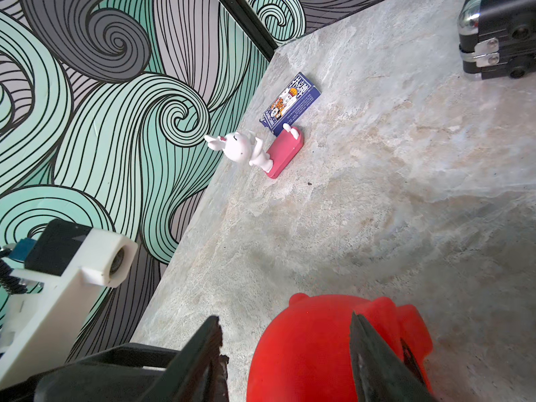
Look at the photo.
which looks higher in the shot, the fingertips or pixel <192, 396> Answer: The fingertips.
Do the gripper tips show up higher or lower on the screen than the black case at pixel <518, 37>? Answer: Lower.
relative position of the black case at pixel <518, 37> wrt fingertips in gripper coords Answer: Right: 16.0 centimetres / up: 11.1 centimetres / forward: 12.0 centimetres.
